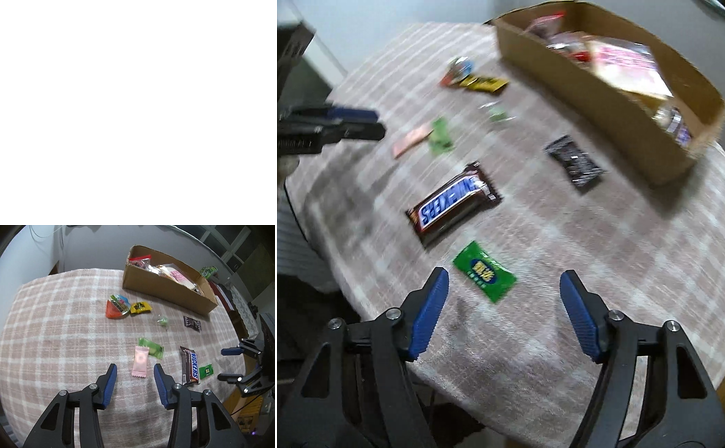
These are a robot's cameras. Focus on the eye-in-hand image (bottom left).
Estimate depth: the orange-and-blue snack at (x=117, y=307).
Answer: Its depth is about 172 mm.
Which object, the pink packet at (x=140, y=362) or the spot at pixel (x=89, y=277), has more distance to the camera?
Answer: Farther: the spot at pixel (x=89, y=277)
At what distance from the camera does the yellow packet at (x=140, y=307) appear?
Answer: Roughly 194 mm from the viewpoint.
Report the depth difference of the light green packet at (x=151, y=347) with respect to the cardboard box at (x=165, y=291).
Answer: Something like -32 mm.
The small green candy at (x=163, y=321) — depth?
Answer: The small green candy at (x=163, y=321) sits about 196 mm away.
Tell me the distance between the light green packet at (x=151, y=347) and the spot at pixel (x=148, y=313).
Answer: Approximately 72 mm.
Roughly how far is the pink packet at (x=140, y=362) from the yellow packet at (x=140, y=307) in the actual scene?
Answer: roughly 102 mm
